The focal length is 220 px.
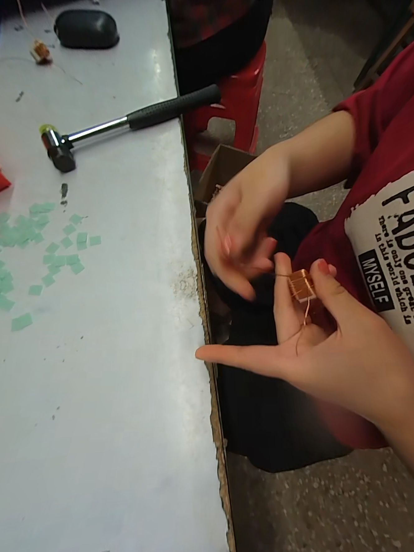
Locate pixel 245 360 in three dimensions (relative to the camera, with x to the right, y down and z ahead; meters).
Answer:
(0.027, 0.061, 0.158)

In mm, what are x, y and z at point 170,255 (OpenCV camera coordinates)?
(-39, -22, 240)

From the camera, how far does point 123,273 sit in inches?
9.13

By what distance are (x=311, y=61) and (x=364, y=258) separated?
1.909 m

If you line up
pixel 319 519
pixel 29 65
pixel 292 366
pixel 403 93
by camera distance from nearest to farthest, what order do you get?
pixel 292 366 < pixel 403 93 < pixel 29 65 < pixel 319 519

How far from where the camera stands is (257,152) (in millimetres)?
1186

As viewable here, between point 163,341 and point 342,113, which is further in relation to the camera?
point 342,113

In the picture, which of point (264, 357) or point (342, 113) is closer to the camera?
point (264, 357)

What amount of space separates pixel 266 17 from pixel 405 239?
3.028ft

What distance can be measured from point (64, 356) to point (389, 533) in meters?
1.147

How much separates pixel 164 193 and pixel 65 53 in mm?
310

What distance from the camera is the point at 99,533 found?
0.166m

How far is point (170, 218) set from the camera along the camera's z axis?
258 millimetres

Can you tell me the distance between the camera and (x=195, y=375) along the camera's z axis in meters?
0.203

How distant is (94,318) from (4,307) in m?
0.091

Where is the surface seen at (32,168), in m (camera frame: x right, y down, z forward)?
(-0.217, -0.135, 0.276)

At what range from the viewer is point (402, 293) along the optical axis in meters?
0.192

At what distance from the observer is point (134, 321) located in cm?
21.7

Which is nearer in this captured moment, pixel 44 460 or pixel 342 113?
pixel 44 460

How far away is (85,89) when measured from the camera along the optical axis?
322 mm

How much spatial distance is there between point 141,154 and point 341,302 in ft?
0.933

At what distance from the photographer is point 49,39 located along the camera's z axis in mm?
382

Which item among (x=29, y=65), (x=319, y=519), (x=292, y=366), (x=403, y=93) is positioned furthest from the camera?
(x=319, y=519)
